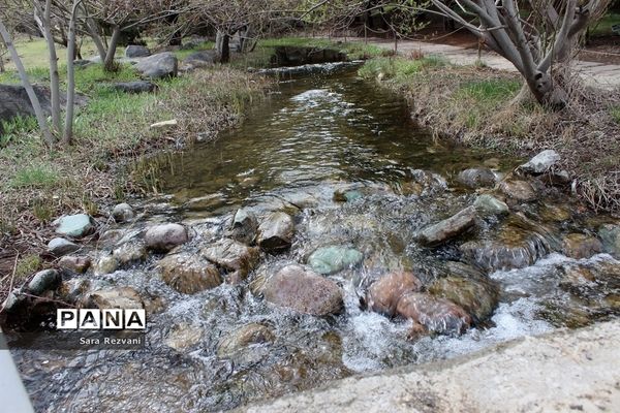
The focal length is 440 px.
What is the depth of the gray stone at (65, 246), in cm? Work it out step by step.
Edge pixels: (50, 253), (77, 244)
True span ≈ 28.1 cm
Span in pixels = √((77 - 50)² + (253 - 244)²) = 28 px
Distance from the camera = focal length × true span / span in pixels = 440 × 28.1 / 28 = 441.6 cm
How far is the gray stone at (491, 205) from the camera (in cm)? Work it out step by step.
Edge pixels: (472, 204), (509, 208)
True span ≈ 38.3 cm
Span in pixels = √((509 - 472)² + (208 - 204)²) = 37 px
Distance from the camera = focal length × true span / span in pixels = 440 × 38.3 / 37 = 455.5 cm
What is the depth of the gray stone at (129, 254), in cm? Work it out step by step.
Edge pixels: (114, 258), (145, 247)
True span ≈ 31.1 cm
Span in pixels = √((145 - 114)² + (258 - 247)²) = 33 px
Distance from the camera = focal length × true span / span in pixels = 440 × 31.1 / 33 = 414.7 cm
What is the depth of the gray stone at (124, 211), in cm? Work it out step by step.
Edge pixels: (111, 212), (134, 212)
True span ≈ 26.3 cm
Span in pixels = 134 - 111 = 23 px
Distance from the camera = focal length × true span / span in pixels = 440 × 26.3 / 23 = 503.1 cm
